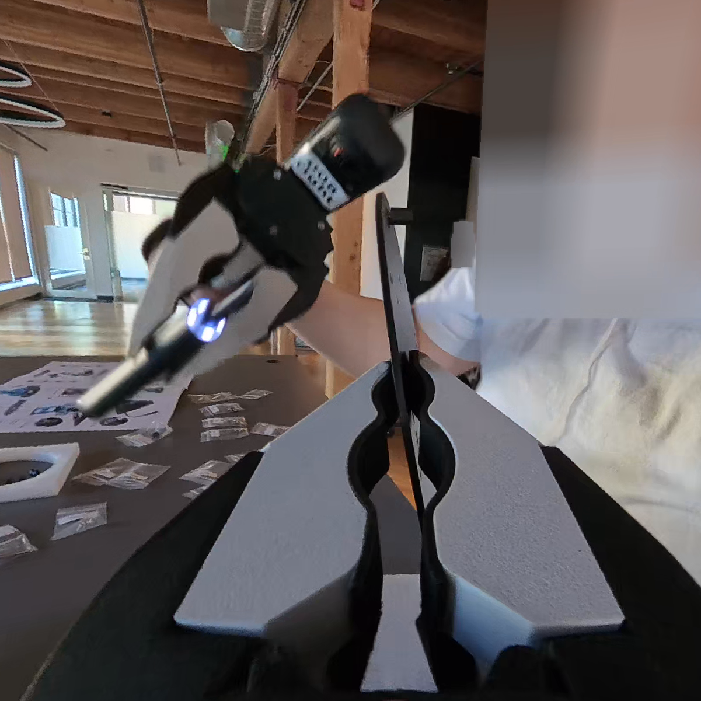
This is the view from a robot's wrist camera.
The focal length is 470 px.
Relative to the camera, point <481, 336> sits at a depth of 446 mm.
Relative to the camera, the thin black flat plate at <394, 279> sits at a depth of 139 mm.
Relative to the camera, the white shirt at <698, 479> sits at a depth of 259 mm.
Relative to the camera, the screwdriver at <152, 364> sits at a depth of 237 mm.
